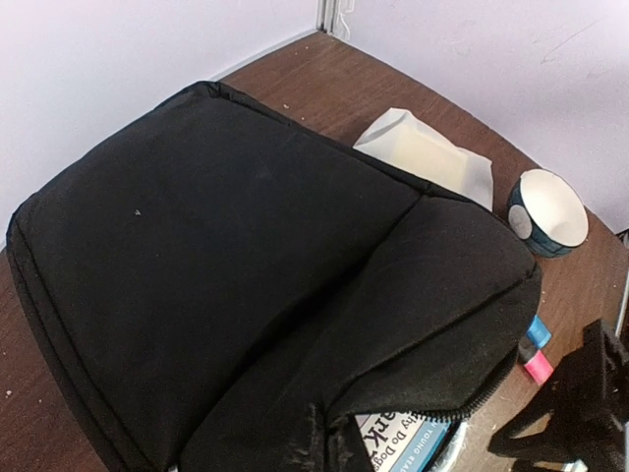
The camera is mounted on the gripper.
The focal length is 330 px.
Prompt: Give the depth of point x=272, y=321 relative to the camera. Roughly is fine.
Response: 220 mm

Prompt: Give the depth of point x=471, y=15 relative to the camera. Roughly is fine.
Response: 410 mm

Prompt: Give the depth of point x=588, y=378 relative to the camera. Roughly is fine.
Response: 116 mm

